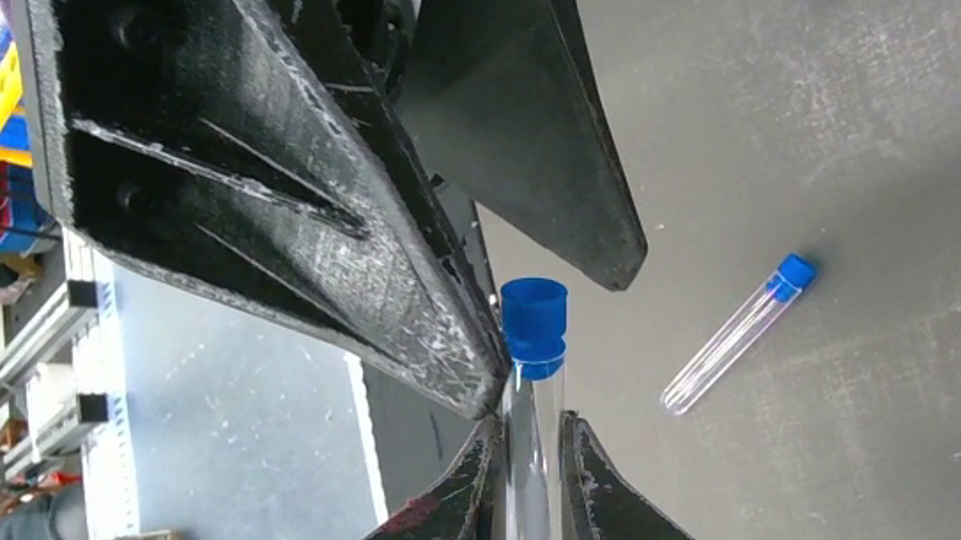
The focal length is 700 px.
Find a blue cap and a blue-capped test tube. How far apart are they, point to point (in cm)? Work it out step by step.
Blue cap: at (533, 303), depth ~ 12.4 cm
Blue-capped test tube: at (774, 298), depth ~ 27.6 cm
Difference across the image ~ 9.1 cm
Depth difference = 27.6 - 12.4 = 15.2 cm
Total distance = sqrt(difference across the image**2 + depth difference**2) = sqrt(9.1**2 + 15.2**2) = 17.7 cm
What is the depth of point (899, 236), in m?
0.25
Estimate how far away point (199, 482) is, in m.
0.55
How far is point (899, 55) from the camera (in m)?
0.25
